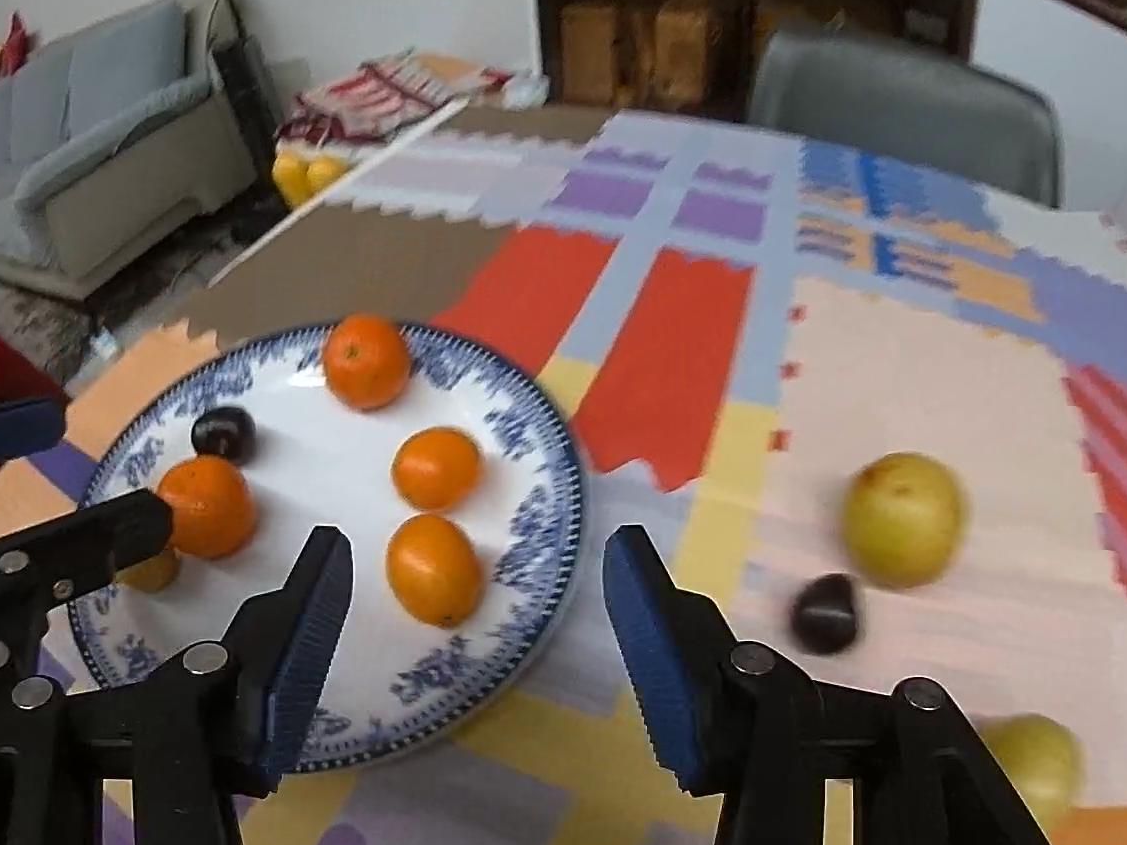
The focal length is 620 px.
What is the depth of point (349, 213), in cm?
44.3
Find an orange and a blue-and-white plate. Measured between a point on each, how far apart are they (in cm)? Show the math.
Orange: at (431, 568), depth: about 18.4 cm
Blue-and-white plate: at (404, 676), depth: about 17.7 cm
Offset across the image: about 3.6 cm
Depth offset = 18.4 - 17.7 = 0.7 cm
Total distance = sqrt(offset across the image^2 + depth offset^2) = sqrt(3.6^2 + 0.7^2) = 3.7 cm
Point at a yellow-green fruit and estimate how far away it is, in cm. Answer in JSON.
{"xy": [904, 514], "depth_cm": 16.2}
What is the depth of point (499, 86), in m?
1.32
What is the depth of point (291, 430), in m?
0.27
